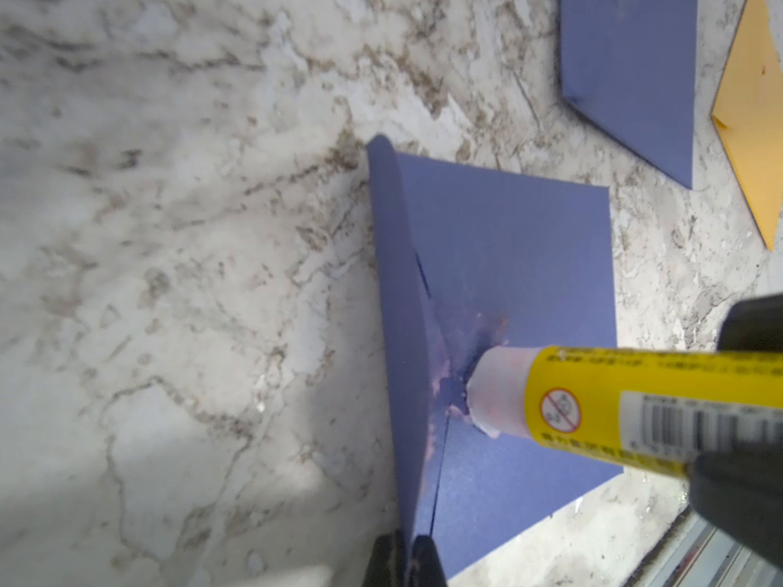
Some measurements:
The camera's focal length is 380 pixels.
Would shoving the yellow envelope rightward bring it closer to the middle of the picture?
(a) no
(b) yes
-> (a) no
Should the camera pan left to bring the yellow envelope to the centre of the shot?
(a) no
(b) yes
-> (a) no
